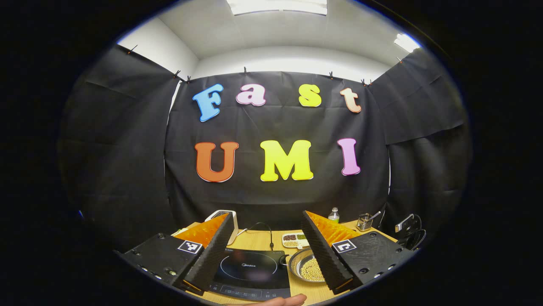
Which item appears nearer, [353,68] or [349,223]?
[349,223]

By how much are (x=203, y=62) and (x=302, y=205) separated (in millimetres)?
2399

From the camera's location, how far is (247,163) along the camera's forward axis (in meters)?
0.878

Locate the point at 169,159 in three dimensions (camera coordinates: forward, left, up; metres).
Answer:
(0.793, 0.731, -0.033)

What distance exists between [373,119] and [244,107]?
1071mm

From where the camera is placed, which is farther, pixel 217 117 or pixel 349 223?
pixel 217 117

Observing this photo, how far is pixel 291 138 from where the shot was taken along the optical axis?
35.89 inches

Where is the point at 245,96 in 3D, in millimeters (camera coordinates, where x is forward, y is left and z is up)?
(959, 189, 518)

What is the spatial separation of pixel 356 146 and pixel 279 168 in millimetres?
600

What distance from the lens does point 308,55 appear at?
121.9 centimetres

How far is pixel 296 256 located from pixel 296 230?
0.969 feet

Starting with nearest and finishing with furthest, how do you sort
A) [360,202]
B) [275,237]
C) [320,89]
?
[275,237], [360,202], [320,89]

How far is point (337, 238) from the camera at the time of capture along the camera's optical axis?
0.251ft

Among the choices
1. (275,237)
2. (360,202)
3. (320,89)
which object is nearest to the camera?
(275,237)

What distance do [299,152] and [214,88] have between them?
920mm

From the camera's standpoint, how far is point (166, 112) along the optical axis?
0.805 metres

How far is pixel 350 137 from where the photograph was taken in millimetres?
864

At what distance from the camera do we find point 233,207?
2.682 ft

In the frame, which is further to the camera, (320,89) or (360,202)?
(320,89)

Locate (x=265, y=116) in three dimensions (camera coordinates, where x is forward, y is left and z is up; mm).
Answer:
(935, 31, 316)

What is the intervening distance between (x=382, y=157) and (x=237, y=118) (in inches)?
47.03

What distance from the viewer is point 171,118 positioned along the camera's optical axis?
33.74 inches

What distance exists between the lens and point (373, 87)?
860 mm
